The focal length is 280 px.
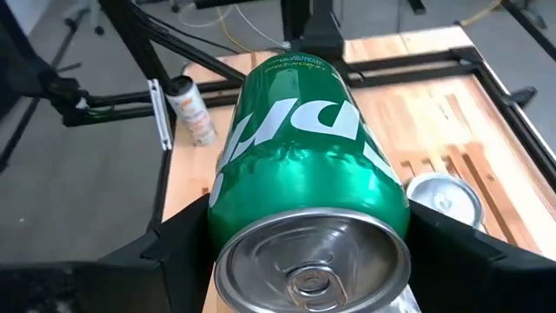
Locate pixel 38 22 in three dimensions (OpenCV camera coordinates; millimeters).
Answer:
(-2274, -1241, 2588)

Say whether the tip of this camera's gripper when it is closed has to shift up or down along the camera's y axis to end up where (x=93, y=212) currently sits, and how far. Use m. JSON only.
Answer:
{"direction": "down", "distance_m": 0.287}

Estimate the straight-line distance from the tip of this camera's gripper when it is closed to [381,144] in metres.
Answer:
0.514

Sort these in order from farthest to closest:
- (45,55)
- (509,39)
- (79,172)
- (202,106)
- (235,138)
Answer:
(45,55) > (509,39) > (79,172) > (202,106) > (235,138)

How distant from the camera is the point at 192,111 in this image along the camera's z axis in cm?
53.5

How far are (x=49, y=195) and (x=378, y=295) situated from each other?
2.040 metres

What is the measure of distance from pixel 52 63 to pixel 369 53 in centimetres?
261.3

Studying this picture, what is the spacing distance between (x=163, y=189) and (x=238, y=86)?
0.303 m

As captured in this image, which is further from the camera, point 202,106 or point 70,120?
point 70,120

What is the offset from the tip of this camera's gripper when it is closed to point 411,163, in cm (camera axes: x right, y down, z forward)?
(24.1, -0.3, 44.4)

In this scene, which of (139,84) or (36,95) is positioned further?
(139,84)

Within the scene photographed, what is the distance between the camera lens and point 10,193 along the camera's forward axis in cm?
162.8

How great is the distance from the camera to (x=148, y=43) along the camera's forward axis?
53.3 cm

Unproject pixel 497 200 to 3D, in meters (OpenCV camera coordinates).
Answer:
(0.383, 0.080, 0.499)

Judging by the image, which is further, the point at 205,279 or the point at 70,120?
the point at 70,120

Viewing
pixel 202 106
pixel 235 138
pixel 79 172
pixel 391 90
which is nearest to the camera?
pixel 235 138

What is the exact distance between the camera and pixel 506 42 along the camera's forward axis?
1.903m

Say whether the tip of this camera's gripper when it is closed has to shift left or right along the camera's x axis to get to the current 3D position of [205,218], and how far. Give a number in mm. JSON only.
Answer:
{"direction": "left", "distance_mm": 34}

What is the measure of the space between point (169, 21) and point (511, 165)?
261.4cm

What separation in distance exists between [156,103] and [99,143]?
146.7cm

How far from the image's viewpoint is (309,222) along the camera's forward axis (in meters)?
0.074

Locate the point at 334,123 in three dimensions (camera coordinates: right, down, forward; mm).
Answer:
(17, -10, 92)

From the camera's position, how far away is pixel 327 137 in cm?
8.5

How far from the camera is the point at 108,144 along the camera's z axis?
1756mm

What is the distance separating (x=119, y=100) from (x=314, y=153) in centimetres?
76.9

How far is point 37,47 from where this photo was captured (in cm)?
237.4

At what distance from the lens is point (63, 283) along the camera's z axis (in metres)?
0.036
